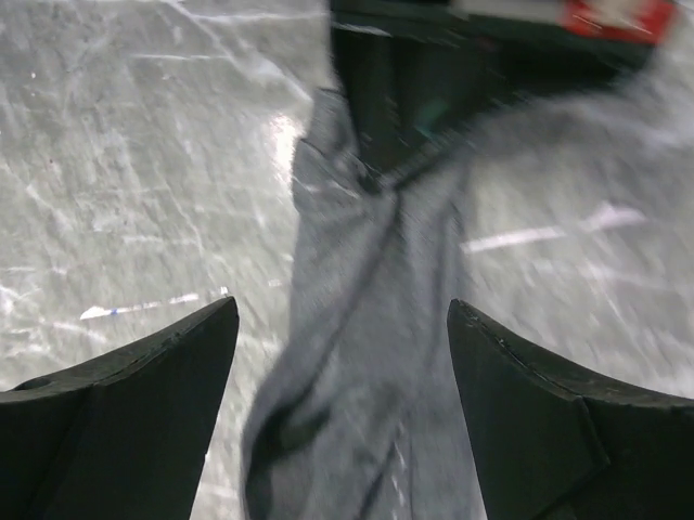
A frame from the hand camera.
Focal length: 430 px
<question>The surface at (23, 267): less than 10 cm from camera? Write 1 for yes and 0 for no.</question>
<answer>0</answer>
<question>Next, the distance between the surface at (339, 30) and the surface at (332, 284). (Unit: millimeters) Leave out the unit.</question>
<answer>120</answer>
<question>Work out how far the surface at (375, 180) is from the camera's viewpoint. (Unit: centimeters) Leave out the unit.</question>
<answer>19.5</answer>
